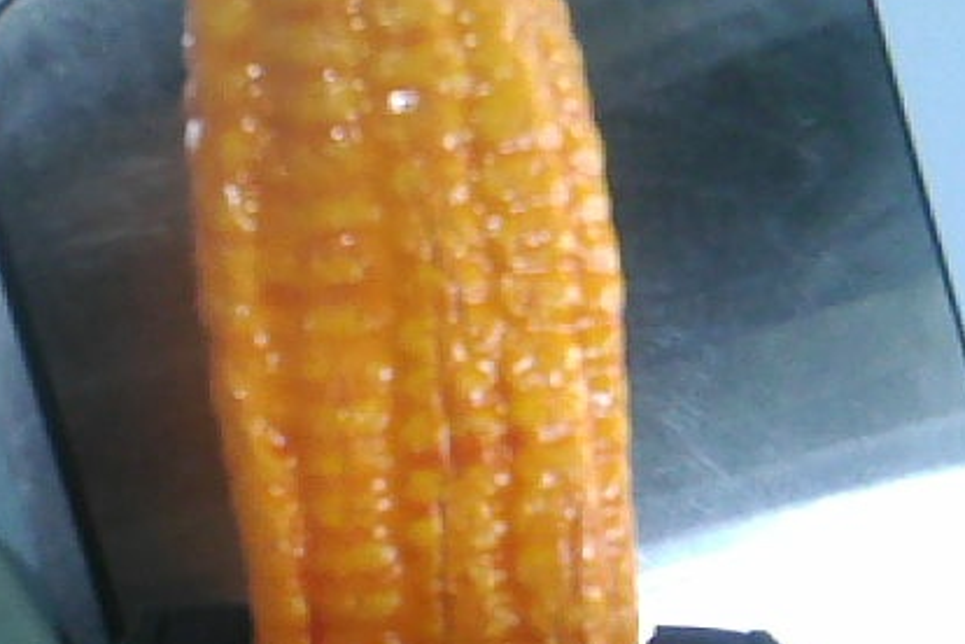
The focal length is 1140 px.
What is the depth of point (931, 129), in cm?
23.3
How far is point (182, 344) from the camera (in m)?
0.144
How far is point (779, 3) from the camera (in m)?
0.177
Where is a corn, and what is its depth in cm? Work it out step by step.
Pixel: (413, 281)
Endpoints: (233, 496), (628, 467)
Size in pixels = √((628 − 233)² + (496 − 467)²) = 396 px
Real size ≈ 3.2 cm
Depth = focal length × real size / size in pixels = 1140 × 3.2 / 396 = 9.2 cm
